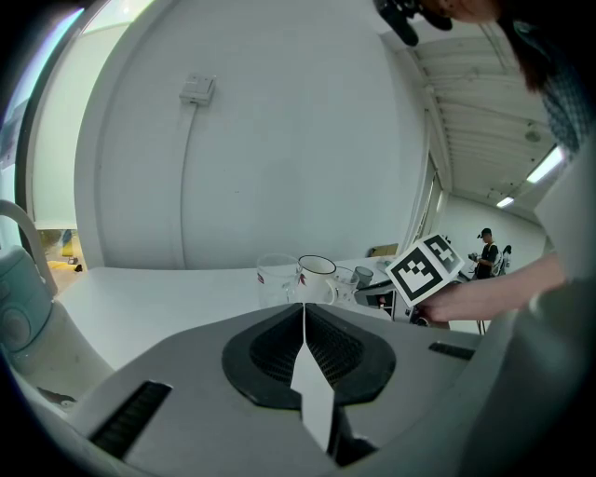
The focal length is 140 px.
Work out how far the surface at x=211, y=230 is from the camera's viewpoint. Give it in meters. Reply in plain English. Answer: The distance between the lens and the surface at x=211, y=230 is 0.400 meters.
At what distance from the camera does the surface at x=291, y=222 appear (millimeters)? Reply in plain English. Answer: In this image, the depth of the surface at x=291, y=222 is roughly 538 millimeters.
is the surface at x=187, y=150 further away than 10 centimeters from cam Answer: yep
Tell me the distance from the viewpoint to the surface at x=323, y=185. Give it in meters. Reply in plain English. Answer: The surface at x=323, y=185 appears at a camera distance of 0.562 meters.
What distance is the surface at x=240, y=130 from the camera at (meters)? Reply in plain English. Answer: The surface at x=240, y=130 sits 0.344 meters from the camera.
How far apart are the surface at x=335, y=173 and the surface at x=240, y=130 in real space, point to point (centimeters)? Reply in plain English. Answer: The distance separating the surface at x=335, y=173 and the surface at x=240, y=130 is roughly 40.8 centimeters.
